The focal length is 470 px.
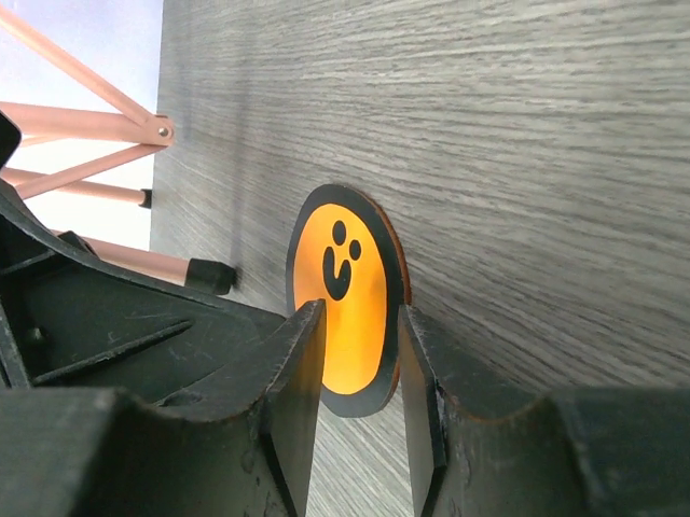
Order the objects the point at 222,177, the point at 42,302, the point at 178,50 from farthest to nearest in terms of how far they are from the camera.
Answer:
the point at 178,50
the point at 222,177
the point at 42,302

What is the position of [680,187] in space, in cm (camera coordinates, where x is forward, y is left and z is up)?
(8.7, -6.6, 1.4)

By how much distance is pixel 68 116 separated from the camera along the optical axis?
30.1 cm

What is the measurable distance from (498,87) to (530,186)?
2.9 cm

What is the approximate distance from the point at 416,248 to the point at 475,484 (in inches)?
3.86

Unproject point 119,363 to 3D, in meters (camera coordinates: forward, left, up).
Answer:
(0.156, 0.074, -0.035)

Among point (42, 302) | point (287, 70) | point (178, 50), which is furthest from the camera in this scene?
point (178, 50)

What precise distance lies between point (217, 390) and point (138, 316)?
9.8 cm

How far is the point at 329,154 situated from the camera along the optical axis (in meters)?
0.190

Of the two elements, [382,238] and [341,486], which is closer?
[382,238]

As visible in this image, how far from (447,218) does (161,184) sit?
33.3cm

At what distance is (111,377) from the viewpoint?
155 millimetres

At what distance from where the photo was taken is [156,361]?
159mm

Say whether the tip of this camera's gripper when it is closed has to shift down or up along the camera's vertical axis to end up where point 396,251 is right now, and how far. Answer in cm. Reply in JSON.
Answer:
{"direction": "up", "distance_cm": 2.0}

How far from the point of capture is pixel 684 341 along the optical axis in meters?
0.087

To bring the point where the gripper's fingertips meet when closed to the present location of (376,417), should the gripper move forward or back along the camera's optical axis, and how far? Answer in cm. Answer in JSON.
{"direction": "forward", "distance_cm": 1.9}

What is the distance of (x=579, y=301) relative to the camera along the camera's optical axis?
0.344 feet

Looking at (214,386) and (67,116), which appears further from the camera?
(67,116)

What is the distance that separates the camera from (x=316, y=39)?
0.645 feet

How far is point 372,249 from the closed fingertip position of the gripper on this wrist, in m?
0.025

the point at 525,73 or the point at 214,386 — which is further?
the point at 525,73

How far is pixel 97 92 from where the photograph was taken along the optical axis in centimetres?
29.7

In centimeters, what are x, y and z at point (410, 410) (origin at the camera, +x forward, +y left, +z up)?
(10.9, -1.5, -3.6)

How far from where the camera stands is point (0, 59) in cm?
41.3

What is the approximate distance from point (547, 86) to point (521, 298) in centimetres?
5.3

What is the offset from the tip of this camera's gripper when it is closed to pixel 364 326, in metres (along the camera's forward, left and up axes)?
(0.019, -0.003, -0.007)

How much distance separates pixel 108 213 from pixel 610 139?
1.662 feet
